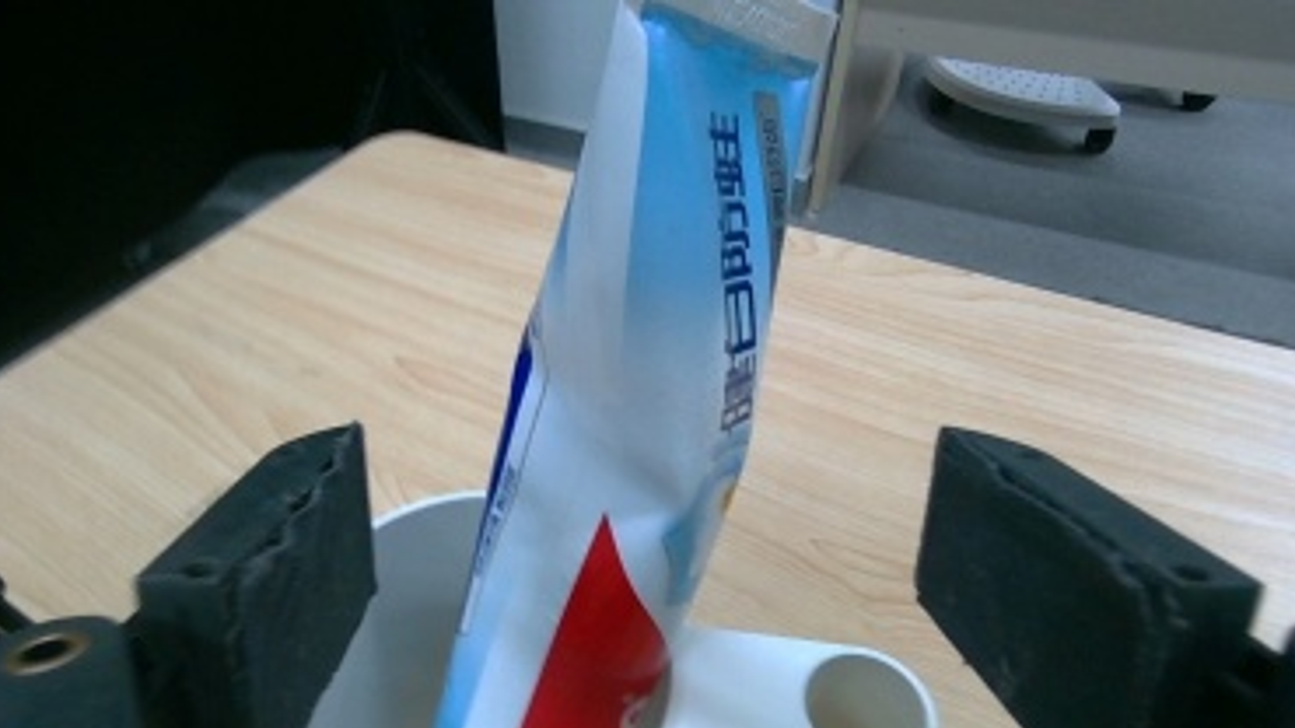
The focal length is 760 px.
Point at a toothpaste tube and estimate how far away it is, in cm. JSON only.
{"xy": [624, 439], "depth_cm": 10.7}
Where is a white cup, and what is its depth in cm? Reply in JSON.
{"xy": [789, 712], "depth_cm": 12.4}
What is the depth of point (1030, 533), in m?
0.077
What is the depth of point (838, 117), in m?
1.367
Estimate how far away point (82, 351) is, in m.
0.355
